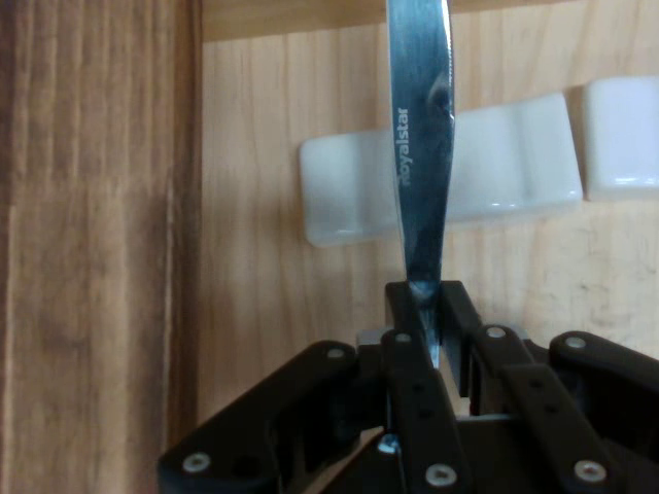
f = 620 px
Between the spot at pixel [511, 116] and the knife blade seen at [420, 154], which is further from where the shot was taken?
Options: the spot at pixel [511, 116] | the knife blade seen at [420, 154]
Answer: the spot at pixel [511, 116]
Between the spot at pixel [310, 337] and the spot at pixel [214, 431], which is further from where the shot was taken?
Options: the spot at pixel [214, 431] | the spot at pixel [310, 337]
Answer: the spot at pixel [310, 337]
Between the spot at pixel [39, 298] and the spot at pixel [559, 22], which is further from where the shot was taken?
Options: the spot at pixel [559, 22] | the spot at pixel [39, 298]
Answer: the spot at pixel [559, 22]
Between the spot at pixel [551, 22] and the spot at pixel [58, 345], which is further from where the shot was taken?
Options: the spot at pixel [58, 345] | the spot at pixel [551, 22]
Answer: the spot at pixel [551, 22]
